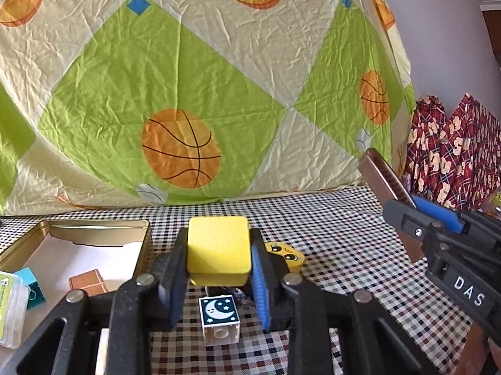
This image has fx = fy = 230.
[request] The yellow rounded block at 217,241 width, in cm? Round it.
[reply] 3cm
[request] Let me know the depth of the yellow rounded block at 217,241. Measure in cm. Round it.
[reply] 10cm
